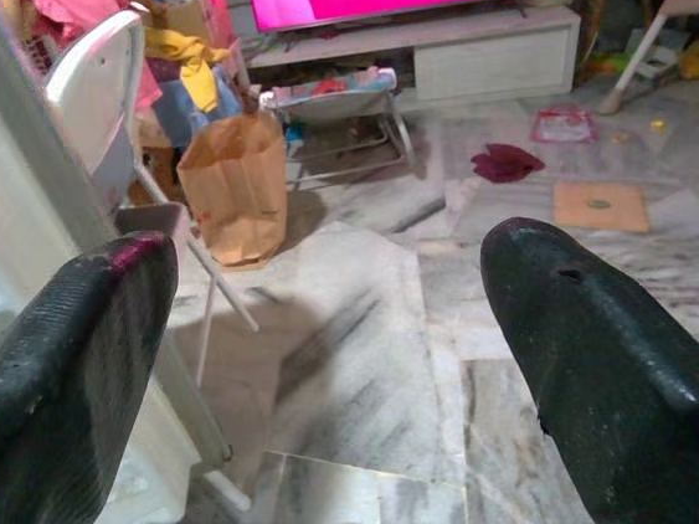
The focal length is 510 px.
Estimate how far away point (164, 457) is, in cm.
56.1
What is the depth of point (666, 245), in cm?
119.9
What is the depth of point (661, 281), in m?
1.114
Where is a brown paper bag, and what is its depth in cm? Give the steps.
Position in the image: (236, 188)
Endpoints: (219, 120), (265, 259)
Span in the image = √((265 − 219)² + (259 − 120)²) = 146 px
True span ≈ 40.5 cm
Distance from the camera = focal length × true span ÷ span in the image = 510 × 40.5 ÷ 146 = 141.5 cm
